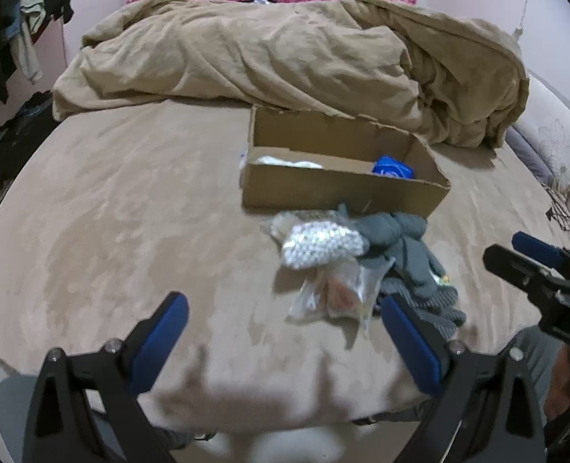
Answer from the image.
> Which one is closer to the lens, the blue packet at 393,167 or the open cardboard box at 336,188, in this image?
The open cardboard box is nearer the lens.
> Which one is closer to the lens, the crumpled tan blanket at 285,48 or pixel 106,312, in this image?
Pixel 106,312 is nearer the lens.
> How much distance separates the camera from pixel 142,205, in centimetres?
It's 24.7 centimetres away.
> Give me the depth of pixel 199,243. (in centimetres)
Roughly 23.3 centimetres from the viewpoint.
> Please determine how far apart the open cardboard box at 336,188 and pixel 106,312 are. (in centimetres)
I'd say 26.5 centimetres.
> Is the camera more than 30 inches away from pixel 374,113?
No
